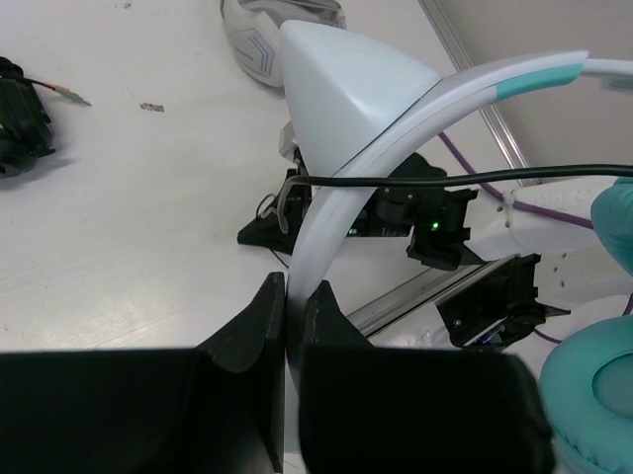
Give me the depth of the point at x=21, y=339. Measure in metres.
0.432 meters
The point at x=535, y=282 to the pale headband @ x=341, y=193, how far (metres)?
0.479 meters
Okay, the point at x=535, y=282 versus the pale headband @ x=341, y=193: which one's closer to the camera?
the pale headband @ x=341, y=193
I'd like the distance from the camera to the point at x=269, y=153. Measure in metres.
0.579 meters
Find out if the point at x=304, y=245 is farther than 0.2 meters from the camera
no
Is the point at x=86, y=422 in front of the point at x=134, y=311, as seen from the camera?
yes
